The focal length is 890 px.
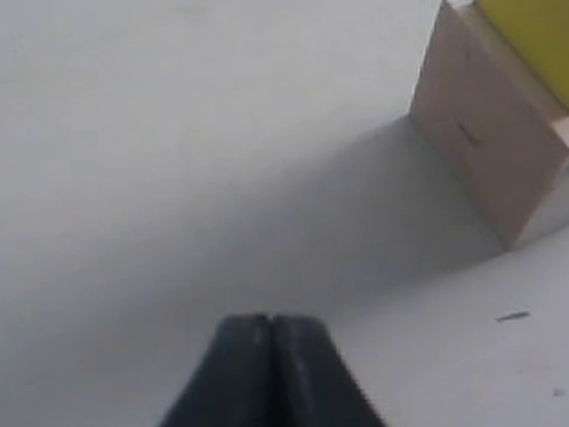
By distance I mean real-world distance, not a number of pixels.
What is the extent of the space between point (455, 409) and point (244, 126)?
15.1cm

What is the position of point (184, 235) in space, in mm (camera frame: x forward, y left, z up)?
(374, 42, -9)

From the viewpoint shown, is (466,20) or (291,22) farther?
(291,22)

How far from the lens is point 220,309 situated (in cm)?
35.9

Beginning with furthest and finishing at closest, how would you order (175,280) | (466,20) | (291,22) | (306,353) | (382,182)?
(291,22), (382,182), (175,280), (466,20), (306,353)

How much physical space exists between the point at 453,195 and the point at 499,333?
0.063 m

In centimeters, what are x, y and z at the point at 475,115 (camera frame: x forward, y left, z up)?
(35.6, -7.6, 3.9)

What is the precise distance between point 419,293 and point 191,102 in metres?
0.134

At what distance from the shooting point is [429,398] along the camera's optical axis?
1.138 ft

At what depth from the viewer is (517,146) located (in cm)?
33.8

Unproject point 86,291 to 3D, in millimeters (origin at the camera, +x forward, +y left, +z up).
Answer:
(360, 79, -31)

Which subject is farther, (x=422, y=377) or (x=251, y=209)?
(x=251, y=209)

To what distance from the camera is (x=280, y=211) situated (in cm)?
38.2

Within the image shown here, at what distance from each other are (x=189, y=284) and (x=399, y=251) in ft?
0.288

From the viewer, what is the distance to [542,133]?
0.319m

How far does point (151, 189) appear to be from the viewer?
15.11 inches

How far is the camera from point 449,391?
34.8 cm

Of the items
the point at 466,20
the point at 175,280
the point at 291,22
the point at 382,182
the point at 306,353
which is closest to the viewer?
the point at 306,353

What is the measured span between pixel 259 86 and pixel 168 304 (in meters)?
0.115

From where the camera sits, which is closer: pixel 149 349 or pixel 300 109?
pixel 149 349

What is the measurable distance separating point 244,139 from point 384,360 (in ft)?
0.380

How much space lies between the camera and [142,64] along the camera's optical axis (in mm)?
417

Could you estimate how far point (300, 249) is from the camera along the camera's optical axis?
0.374m
